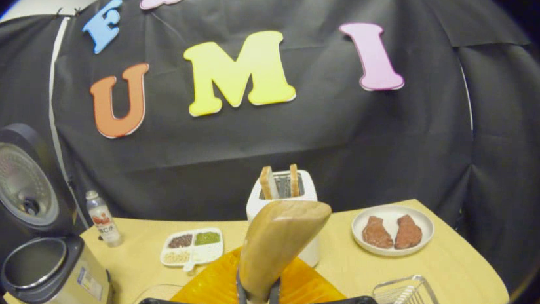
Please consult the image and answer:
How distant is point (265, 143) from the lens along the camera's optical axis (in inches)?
26.11

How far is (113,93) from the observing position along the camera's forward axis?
2.012 feet

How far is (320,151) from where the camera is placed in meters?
0.66

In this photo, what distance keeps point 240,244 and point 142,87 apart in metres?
0.69

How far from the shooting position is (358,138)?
642 mm

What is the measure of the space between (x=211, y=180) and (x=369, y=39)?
2.658ft

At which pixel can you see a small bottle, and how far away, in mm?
(101, 218), 410 mm

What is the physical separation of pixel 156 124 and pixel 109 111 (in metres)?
0.23

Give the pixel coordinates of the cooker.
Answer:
(57, 283)

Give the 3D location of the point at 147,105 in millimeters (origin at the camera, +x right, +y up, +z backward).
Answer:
(-441, 203, -650)

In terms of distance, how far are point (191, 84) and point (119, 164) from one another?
1.444 feet

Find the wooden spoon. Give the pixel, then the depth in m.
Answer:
(283, 237), 0.080 m

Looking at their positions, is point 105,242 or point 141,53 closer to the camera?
point 105,242

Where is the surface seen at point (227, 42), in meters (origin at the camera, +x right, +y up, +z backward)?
(-0.141, 0.449, -0.647)

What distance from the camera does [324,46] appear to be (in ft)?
2.05

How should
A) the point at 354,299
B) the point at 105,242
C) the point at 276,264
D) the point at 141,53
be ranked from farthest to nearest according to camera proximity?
the point at 141,53 > the point at 105,242 > the point at 276,264 > the point at 354,299

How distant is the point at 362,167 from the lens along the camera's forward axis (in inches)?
25.74

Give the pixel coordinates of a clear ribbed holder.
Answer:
(407,303)

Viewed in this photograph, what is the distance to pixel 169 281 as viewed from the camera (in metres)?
0.32

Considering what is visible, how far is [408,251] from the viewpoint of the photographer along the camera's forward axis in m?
0.32

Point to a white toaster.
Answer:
(283,198)

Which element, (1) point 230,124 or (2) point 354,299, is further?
(1) point 230,124
